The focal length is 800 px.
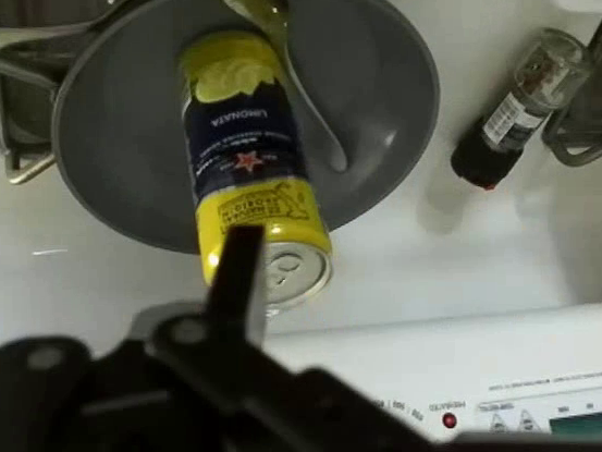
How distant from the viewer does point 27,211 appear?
54.3cm

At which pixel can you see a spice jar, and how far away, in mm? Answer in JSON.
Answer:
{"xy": [519, 108], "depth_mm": 523}

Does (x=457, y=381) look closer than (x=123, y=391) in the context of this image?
No

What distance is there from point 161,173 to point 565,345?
11.47 inches

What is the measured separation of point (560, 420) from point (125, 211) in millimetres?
304

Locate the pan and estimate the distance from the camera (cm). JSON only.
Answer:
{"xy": [121, 139], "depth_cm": 44.9}

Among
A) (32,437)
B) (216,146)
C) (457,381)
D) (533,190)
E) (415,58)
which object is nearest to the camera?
(32,437)

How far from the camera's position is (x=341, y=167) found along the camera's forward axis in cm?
49.4

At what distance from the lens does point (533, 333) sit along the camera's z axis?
0.54m

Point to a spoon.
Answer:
(308, 101)

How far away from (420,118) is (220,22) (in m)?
0.12

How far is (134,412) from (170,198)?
375mm

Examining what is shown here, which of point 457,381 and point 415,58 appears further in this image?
point 457,381

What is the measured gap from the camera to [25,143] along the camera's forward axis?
498 mm

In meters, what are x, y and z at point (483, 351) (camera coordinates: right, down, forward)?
(0.120, 0.082, 0.527)

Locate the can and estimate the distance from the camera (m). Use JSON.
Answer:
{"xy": [245, 131], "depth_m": 0.363}

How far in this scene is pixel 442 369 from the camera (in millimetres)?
516

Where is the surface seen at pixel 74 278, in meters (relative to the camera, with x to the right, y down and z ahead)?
(-0.154, 0.035, 0.555)

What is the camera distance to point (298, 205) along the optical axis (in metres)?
0.34

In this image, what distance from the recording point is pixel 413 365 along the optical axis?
1.685ft

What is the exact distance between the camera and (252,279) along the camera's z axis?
13.5 centimetres
